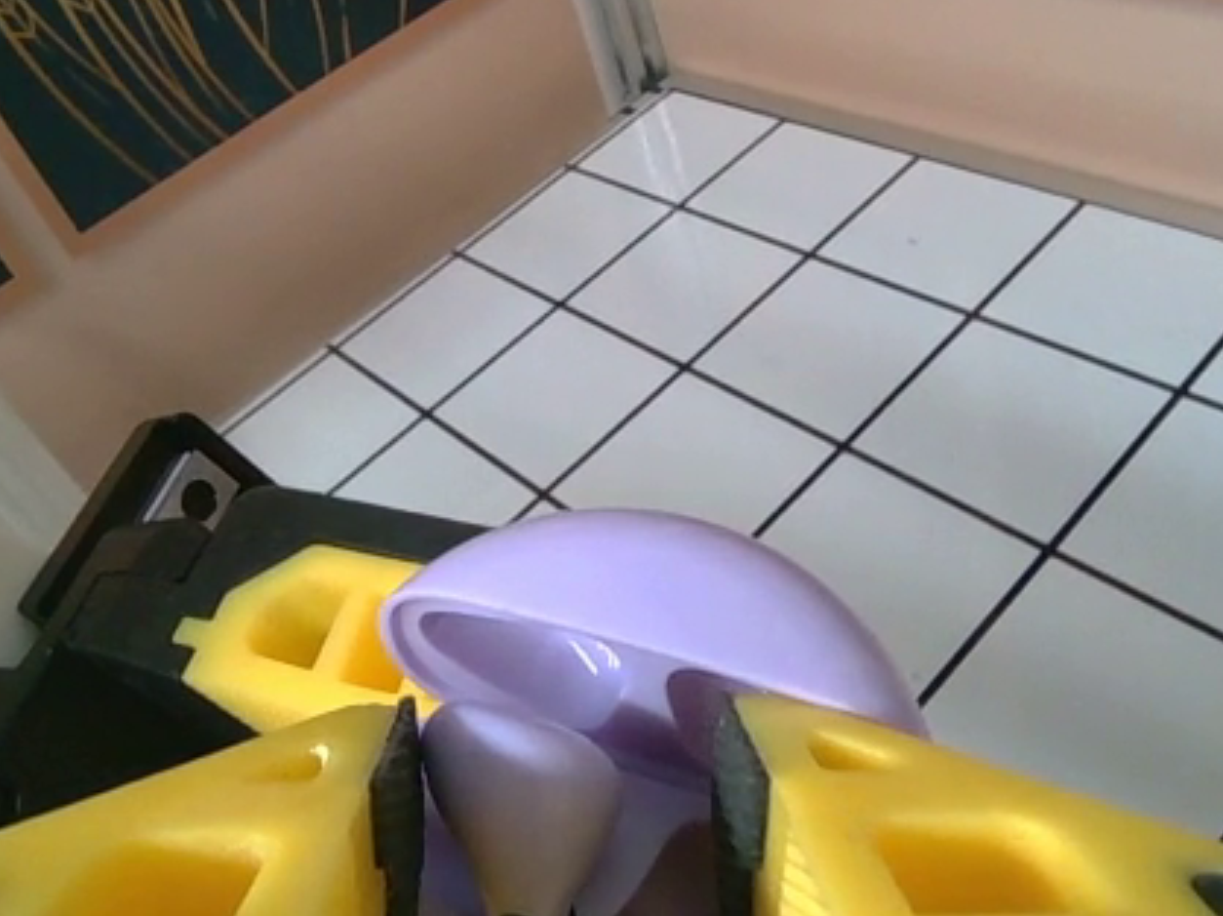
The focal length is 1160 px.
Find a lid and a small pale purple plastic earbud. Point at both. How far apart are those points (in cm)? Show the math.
Lid: at (612, 624), depth ≈ 9.0 cm
Small pale purple plastic earbud: at (528, 794), depth ≈ 9.8 cm
Difference in the image plane ≈ 1.8 cm
Depth difference = 9.8 - 9.0 = 0.8 cm
Distance = √(difference in the image plane² + depth difference²) = √(1.8² + 0.8²) = 2.0 cm
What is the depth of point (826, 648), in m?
0.088
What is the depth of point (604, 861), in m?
0.103
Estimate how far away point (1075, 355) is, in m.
0.517
